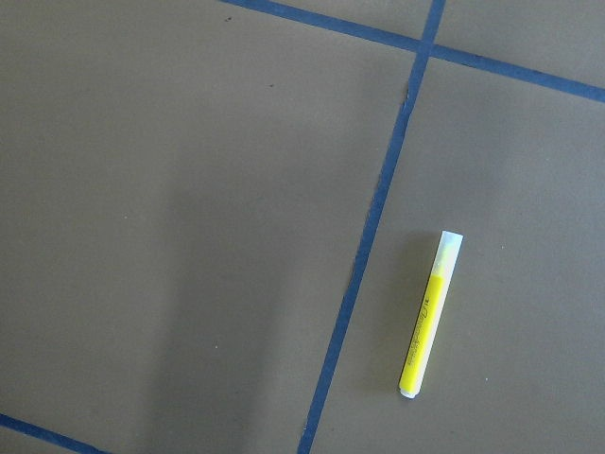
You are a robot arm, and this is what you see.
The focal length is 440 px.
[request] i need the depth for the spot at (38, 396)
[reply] around 37.2 centimetres
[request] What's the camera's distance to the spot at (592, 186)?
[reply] around 33.7 centimetres
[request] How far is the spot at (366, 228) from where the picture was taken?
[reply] around 35.0 centimetres
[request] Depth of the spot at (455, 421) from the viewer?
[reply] around 34.7 centimetres
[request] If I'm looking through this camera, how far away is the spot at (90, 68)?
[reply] around 36.6 centimetres
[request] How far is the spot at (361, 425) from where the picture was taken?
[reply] around 35.2 centimetres
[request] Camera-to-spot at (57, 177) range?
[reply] around 36.9 centimetres
